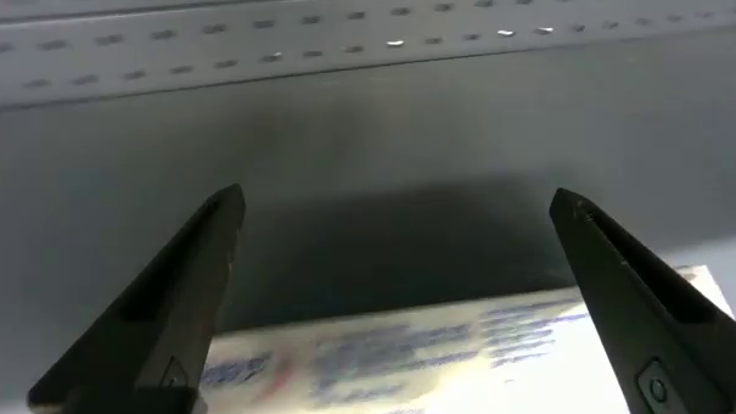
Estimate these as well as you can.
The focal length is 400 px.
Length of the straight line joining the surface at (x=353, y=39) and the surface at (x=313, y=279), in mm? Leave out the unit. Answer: 139
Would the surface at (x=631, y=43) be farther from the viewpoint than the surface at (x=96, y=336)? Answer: yep
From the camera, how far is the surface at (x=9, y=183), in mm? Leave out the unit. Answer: 209
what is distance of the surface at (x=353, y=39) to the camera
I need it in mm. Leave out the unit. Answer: 234
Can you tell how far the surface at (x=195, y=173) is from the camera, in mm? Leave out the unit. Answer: 216
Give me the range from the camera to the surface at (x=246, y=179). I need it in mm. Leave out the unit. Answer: 216
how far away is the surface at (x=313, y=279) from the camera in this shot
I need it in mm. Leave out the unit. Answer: 195
